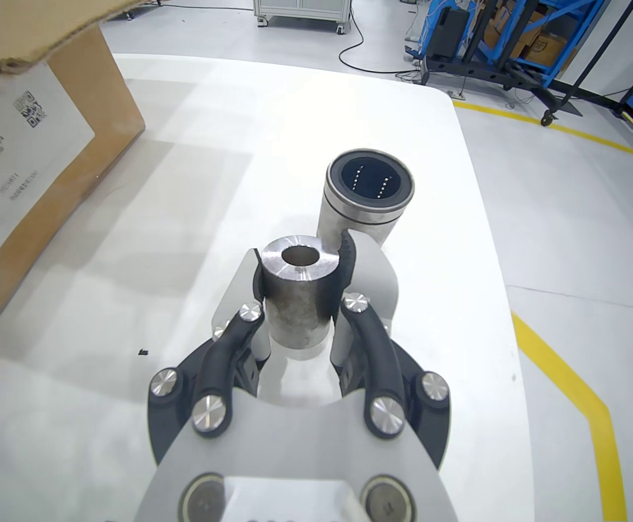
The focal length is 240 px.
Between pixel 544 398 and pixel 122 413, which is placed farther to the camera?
pixel 544 398

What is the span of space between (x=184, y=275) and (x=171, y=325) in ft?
0.120

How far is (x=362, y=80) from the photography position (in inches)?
13.12

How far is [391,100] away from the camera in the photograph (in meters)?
0.308

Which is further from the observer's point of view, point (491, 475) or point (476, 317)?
point (476, 317)

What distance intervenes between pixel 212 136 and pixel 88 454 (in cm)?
27.6

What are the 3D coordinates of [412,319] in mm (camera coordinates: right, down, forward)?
(74, 47, 163)

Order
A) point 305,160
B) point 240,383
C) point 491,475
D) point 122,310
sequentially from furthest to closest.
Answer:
point 305,160, point 122,310, point 491,475, point 240,383

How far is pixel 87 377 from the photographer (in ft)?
0.453

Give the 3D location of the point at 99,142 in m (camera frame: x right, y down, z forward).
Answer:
(-0.188, -0.100, 0.205)

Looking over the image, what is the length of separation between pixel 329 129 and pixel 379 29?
3151 millimetres

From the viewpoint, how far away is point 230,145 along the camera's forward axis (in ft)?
0.816

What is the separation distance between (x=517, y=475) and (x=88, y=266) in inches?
12.48

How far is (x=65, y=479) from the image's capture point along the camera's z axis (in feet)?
0.365

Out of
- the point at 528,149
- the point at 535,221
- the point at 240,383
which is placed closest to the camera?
the point at 240,383

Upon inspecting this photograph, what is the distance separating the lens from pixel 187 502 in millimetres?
44

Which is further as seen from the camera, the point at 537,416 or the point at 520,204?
the point at 520,204

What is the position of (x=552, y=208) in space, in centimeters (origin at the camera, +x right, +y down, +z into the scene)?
(123.6, -22.3, 107.9)

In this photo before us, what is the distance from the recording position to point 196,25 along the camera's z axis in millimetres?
2227

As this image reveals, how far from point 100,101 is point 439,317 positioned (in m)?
0.330

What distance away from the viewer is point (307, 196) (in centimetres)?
21.7

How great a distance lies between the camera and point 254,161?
0.778 ft

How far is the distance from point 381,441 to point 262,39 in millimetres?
2816
